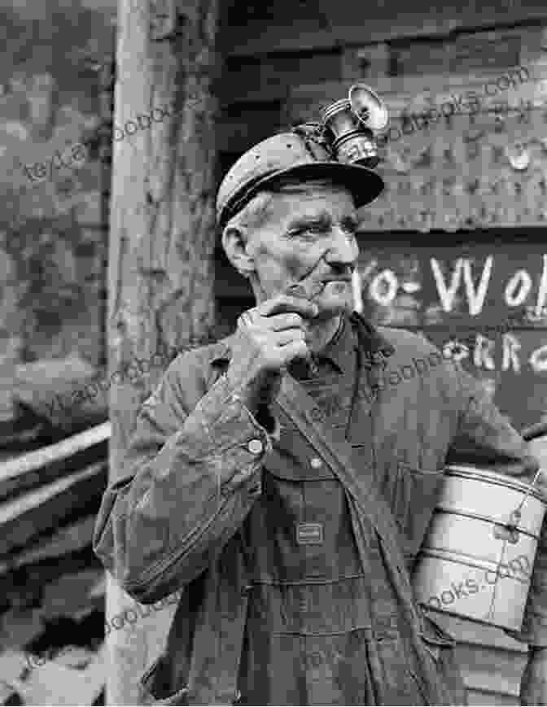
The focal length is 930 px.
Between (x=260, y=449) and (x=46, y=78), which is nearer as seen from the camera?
(x=260, y=449)

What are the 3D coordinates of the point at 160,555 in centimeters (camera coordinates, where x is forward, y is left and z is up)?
(200, 24, -43)

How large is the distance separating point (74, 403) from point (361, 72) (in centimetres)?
296

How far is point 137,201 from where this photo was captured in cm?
391

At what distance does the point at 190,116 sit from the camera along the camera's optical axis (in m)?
3.95

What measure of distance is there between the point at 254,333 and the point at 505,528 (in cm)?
84

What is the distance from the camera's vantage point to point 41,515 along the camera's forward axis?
559cm

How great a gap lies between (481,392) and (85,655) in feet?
12.6

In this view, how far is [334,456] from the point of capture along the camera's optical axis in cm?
221

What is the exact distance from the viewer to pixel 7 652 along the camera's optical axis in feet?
17.9

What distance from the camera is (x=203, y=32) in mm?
3980

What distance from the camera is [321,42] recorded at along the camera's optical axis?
178 inches

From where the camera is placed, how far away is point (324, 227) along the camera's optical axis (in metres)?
2.25

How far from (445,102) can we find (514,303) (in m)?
0.97

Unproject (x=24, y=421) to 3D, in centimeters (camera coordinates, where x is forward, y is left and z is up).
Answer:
(620, 165, -45)

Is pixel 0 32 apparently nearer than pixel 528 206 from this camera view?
No

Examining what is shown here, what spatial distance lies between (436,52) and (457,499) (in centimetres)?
266

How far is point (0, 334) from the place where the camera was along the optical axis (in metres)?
6.65

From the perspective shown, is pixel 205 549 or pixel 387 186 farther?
pixel 387 186

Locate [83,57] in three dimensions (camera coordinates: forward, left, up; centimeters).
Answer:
(670, 136, 213)

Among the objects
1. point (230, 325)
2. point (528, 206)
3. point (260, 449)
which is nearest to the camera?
point (260, 449)

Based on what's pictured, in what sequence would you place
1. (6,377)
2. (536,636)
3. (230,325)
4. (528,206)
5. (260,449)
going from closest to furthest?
(260,449) → (536,636) → (528,206) → (230,325) → (6,377)

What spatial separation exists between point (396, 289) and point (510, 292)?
53 centimetres
